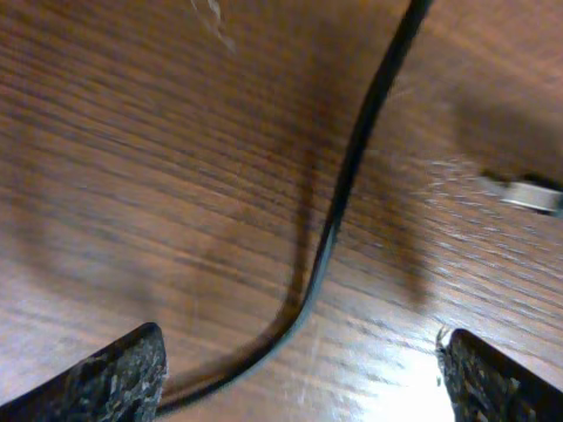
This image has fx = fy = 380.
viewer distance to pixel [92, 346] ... 11 cm
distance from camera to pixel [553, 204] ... 9 cm
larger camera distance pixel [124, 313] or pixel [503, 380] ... Pixel [124, 313]
